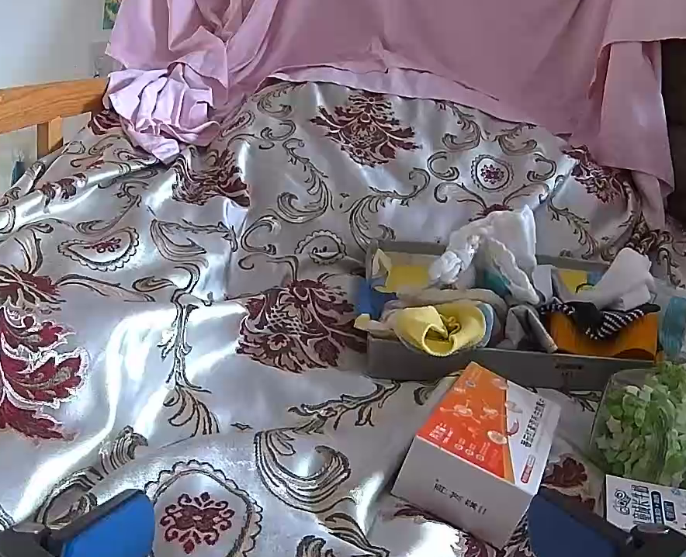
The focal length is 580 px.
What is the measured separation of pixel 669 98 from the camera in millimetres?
878

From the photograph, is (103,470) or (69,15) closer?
(103,470)

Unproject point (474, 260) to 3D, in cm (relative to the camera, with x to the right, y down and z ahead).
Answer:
(11.1, -1.7, 48.4)

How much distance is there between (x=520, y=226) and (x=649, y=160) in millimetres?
572

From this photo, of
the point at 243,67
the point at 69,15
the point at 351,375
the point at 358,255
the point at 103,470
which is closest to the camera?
the point at 103,470

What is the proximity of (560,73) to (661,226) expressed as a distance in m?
0.45

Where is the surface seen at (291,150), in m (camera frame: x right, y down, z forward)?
(-0.071, -0.180, 0.796)

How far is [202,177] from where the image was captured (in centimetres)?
75.2

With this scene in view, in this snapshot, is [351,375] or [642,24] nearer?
[351,375]

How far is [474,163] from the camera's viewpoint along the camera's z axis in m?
0.83

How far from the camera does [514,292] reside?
46.3cm

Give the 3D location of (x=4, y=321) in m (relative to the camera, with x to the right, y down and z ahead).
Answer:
(-0.204, 0.020, 0.307)

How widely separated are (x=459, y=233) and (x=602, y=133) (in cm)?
59.6

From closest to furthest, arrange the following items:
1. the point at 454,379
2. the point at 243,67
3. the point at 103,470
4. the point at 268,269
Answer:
the point at 103,470 < the point at 454,379 < the point at 268,269 < the point at 243,67

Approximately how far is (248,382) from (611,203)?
2.139ft

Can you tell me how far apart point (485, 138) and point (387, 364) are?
542 mm

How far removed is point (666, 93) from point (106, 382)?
3.238ft

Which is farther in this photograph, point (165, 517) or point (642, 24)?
point (642, 24)

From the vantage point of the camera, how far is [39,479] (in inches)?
9.75

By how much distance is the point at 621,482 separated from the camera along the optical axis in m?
0.32

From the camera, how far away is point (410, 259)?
0.68m

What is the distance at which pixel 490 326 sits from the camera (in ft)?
1.48

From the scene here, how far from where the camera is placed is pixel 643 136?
0.87 m
